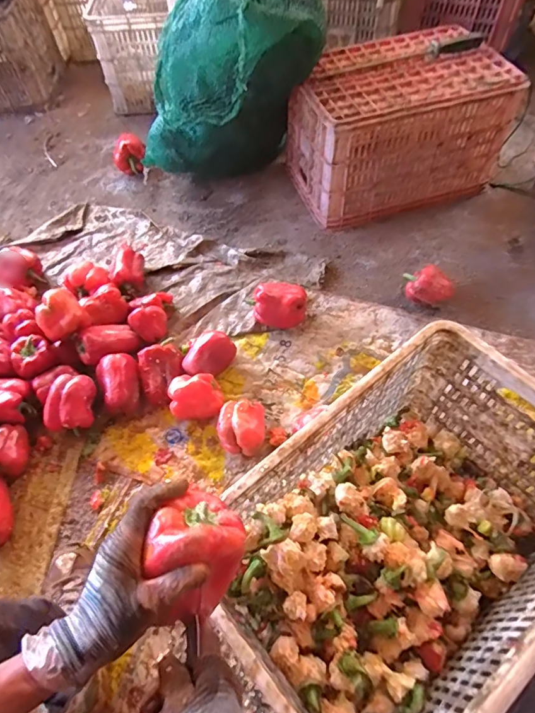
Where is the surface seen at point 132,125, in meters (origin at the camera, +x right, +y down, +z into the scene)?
(-0.495, -0.845, 1.655)

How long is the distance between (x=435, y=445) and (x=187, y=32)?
105.0 cm

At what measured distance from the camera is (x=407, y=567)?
0.62m

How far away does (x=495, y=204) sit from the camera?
1272 millimetres

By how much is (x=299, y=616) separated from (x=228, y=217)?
1.02 m

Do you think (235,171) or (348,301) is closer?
(348,301)

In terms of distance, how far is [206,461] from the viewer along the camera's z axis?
35.03 inches

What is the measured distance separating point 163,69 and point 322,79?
1.306 ft

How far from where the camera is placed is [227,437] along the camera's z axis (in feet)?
2.76

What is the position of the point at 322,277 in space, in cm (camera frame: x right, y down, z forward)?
(13.7, -19.6, 113.2)

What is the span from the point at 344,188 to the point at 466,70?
408mm

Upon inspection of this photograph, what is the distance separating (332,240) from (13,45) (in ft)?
4.08

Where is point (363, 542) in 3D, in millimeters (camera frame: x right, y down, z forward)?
(135, 264, 635)

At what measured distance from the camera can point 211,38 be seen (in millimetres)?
1024

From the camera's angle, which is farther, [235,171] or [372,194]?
[235,171]

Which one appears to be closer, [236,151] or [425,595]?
[425,595]

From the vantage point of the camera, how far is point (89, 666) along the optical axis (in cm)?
33.5

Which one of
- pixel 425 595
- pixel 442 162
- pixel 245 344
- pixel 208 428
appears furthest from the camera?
pixel 442 162

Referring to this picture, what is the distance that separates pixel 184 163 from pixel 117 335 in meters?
0.59

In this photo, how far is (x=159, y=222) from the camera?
4.185 ft

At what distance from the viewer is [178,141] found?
1211mm

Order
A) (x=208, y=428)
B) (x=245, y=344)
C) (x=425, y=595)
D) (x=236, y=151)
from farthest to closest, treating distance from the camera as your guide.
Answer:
1. (x=236, y=151)
2. (x=245, y=344)
3. (x=208, y=428)
4. (x=425, y=595)

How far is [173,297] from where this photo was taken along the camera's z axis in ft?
3.64
